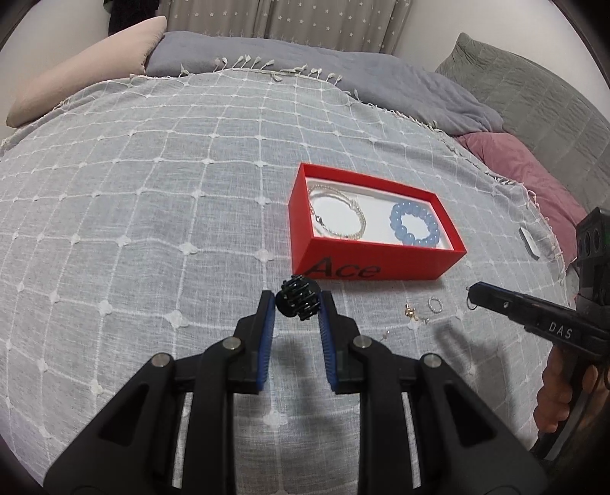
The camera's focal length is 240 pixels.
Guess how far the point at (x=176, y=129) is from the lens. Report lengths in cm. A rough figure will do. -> 31 centimetres
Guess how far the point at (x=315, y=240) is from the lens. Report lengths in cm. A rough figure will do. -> 16 centimetres
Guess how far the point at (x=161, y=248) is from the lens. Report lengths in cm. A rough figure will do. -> 19 centimetres
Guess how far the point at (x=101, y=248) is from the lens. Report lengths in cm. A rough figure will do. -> 17 centimetres
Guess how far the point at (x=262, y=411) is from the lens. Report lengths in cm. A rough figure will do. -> 13 centimetres
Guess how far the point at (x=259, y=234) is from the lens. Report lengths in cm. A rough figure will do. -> 22 centimetres
